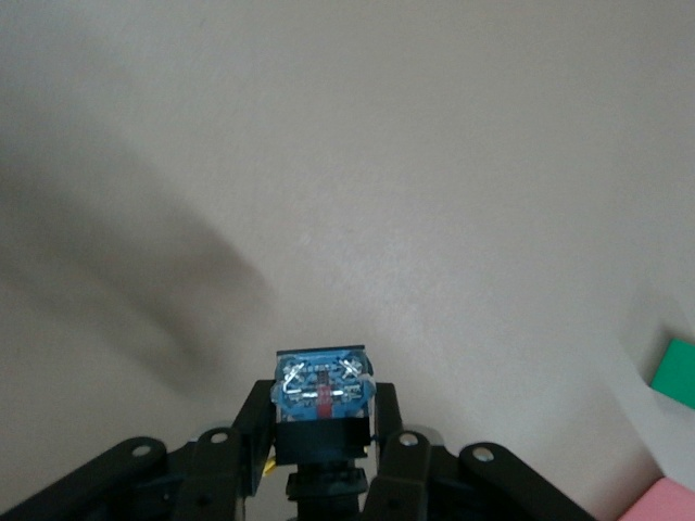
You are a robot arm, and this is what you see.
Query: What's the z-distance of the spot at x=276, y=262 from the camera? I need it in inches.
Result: 9.2in
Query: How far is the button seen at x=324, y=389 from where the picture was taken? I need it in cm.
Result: 14.7cm
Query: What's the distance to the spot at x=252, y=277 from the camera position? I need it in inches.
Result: 9.1in
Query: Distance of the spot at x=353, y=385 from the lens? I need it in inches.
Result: 5.8in
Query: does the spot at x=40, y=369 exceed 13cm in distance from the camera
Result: yep
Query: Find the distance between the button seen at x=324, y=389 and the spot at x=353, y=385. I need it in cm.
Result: 1.0cm
